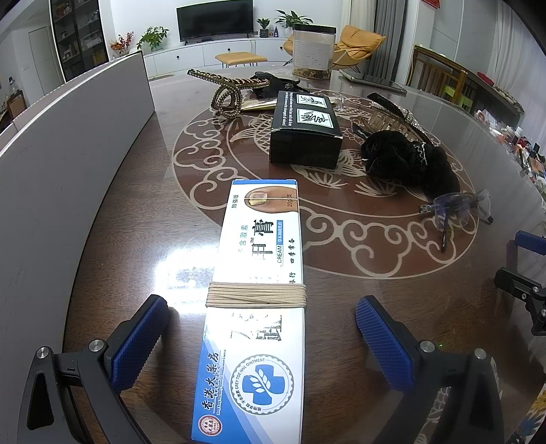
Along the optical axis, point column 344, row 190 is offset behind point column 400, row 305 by 6 centimetres.
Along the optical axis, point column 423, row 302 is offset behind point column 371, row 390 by 3 centimetres.
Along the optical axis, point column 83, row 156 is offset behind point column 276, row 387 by 6 centimetres.
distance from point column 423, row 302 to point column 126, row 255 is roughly 21 centimetres
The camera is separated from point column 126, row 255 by 14 centimetres.
